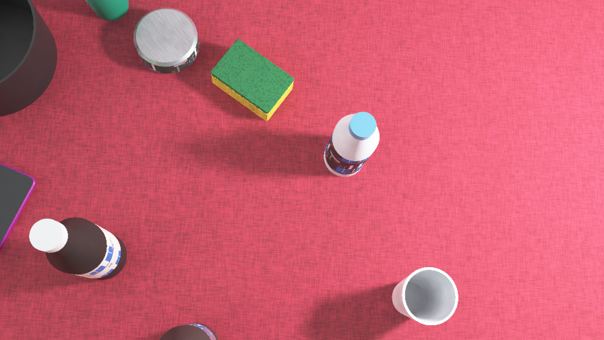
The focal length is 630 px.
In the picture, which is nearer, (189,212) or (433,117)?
(189,212)

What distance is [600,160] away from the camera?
89.1cm

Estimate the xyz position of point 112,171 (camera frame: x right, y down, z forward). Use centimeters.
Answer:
(-25.0, 0.1, 83.5)

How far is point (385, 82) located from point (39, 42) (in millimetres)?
458

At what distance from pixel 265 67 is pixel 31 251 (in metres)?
0.383

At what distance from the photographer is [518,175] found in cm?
87.7

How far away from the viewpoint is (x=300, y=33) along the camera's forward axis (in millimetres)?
898

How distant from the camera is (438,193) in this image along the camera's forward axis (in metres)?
0.862

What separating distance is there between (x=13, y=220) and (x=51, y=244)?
0.258 m

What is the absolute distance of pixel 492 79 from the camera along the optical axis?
2.971 feet

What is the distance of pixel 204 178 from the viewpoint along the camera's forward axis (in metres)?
0.842

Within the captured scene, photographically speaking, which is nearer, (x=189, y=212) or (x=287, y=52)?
(x=189, y=212)

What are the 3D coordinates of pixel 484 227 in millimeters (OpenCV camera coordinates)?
(247, 77, 857)

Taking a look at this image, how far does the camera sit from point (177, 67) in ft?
2.790

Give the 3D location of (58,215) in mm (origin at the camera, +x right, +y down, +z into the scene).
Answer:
(-314, 59, 817)

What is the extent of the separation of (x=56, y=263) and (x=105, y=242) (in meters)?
0.059

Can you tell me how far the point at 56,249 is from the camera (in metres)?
0.592

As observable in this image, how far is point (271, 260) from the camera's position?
82.5cm

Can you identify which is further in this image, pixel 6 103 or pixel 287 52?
pixel 287 52

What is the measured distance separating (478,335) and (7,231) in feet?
2.030

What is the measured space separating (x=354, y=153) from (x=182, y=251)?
0.857 feet
